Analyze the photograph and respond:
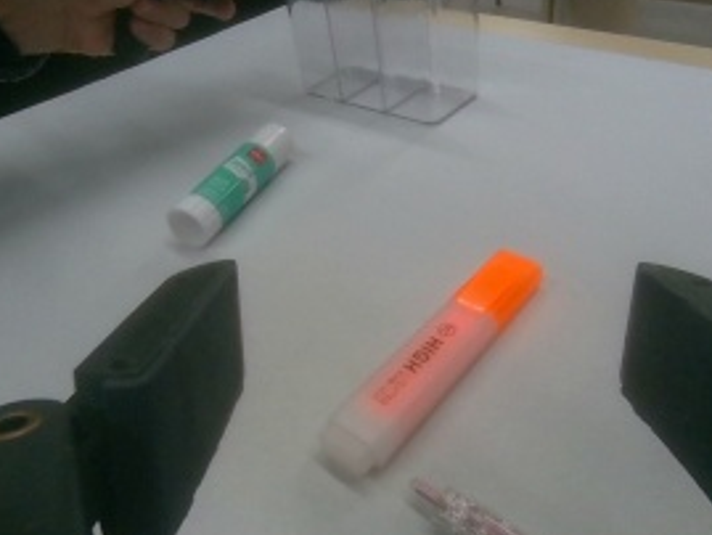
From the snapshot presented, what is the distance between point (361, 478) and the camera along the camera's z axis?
0.198 meters

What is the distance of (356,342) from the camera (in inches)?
9.66

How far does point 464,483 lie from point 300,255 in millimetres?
145

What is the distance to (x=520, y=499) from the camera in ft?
0.604

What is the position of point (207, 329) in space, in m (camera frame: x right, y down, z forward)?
(-0.021, 0.009, 0.083)

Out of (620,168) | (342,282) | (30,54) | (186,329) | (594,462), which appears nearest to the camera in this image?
(186,329)

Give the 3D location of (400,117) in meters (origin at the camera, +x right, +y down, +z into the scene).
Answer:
(0.032, -0.105, 0.400)

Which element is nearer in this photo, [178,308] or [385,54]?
[178,308]

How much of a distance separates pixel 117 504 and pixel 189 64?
0.522 meters

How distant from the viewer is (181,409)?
0.073 metres

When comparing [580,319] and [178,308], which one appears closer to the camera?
[178,308]

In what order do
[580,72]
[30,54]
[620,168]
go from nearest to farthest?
[620,168]
[30,54]
[580,72]

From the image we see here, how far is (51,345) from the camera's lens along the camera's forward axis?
10.56 inches

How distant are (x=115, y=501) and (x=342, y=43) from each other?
14.65 inches

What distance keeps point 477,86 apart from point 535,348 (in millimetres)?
241

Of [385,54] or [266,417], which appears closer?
[266,417]

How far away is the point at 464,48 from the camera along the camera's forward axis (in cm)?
36.6

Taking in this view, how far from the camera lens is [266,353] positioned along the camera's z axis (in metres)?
0.248

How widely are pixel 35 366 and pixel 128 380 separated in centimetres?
22.9

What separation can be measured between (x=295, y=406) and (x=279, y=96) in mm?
296

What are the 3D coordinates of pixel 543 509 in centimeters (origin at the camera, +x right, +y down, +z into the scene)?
(6.0, 7.7, 18.1)

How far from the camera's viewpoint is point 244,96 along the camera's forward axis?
0.459 metres

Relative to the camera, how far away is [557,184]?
315 millimetres
